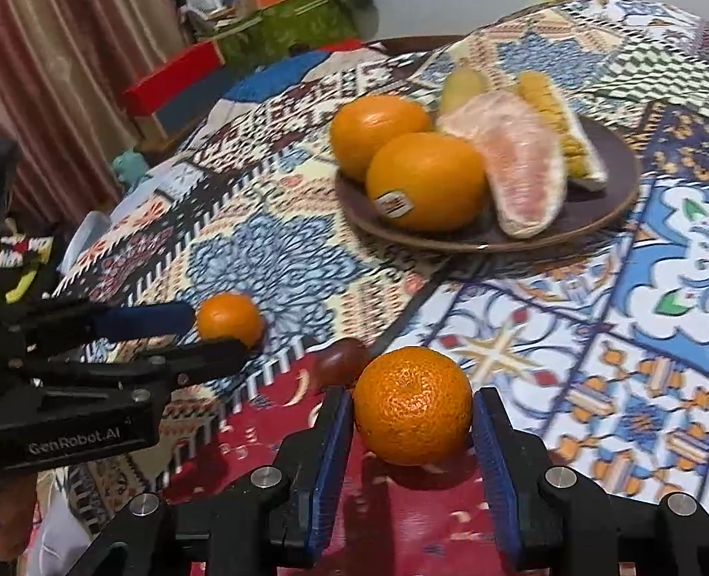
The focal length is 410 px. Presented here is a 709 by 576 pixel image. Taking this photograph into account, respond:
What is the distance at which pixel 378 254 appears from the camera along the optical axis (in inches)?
9.02

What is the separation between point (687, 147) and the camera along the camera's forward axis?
0.212 metres

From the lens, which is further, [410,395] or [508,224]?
[508,224]

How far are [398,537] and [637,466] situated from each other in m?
0.088

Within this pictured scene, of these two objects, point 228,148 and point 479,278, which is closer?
point 479,278

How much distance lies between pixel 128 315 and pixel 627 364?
9.14 inches

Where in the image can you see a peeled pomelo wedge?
[517,167]

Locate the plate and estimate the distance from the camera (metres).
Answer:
(612, 187), 0.192 metres

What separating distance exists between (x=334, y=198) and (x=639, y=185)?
0.624 feet

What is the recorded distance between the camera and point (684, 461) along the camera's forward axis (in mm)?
102

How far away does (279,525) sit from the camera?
68 millimetres

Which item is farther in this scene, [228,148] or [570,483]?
[228,148]

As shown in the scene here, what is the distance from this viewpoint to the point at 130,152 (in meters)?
1.474

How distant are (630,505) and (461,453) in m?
0.080

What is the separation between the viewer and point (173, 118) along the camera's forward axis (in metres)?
0.976

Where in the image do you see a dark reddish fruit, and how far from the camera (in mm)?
(342, 359), 171 mm

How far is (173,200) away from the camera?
40.0 centimetres

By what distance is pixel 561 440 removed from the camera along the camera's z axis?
4.97 inches

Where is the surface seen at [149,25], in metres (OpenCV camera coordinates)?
(-0.915, -1.109, 1.336)

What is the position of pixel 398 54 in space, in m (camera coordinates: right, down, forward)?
(0.091, -0.575, 0.896)
